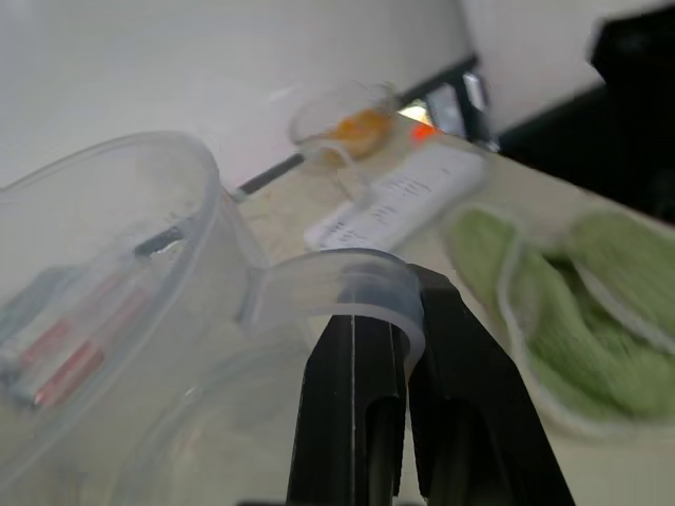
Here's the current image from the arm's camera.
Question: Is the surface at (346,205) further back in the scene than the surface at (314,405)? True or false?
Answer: True

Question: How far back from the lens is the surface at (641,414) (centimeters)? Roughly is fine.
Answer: 20

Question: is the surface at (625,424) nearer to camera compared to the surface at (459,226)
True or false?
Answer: True

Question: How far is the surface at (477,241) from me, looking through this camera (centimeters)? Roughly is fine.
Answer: 32

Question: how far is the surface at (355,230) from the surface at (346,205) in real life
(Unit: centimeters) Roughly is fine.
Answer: 5

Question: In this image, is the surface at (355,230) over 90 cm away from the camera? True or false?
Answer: False

